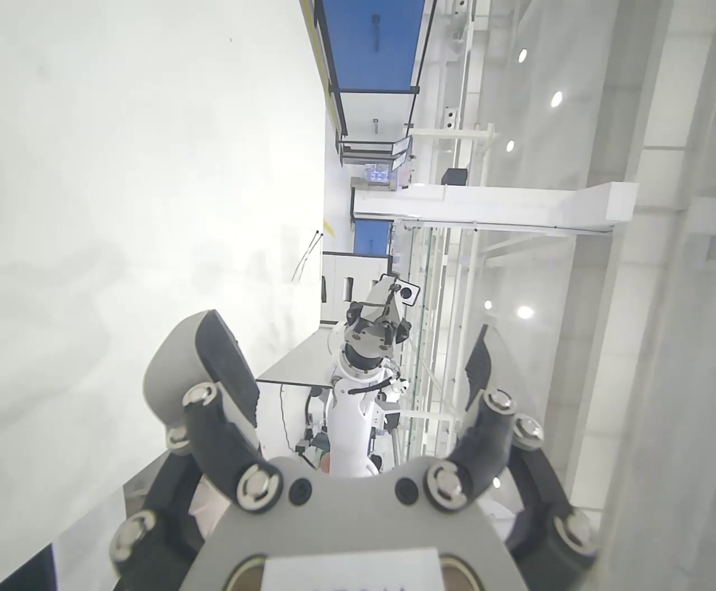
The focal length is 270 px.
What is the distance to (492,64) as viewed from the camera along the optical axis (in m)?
4.421

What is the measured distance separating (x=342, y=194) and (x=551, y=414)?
4.260 meters

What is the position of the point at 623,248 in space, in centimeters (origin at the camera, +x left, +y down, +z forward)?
(-276.8, -64.5, 251.8)

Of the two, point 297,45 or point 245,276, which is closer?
point 245,276

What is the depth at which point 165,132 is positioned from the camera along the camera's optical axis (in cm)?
17.2

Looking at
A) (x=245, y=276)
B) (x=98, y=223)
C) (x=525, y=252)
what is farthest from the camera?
(x=525, y=252)

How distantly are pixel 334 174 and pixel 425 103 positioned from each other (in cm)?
310.3

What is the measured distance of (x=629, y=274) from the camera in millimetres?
2511

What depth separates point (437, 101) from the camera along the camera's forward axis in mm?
4648

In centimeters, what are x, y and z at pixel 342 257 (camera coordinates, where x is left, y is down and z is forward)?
(5.3, -26.8, 125.1)

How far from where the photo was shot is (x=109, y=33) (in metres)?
0.126

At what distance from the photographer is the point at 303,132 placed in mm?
460

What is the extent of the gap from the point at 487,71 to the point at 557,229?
11.212 feet

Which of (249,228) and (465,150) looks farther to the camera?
(465,150)

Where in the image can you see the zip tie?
(307, 253)

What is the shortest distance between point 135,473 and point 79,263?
13.7 cm

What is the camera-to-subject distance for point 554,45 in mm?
3358

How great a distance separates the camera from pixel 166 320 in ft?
0.606
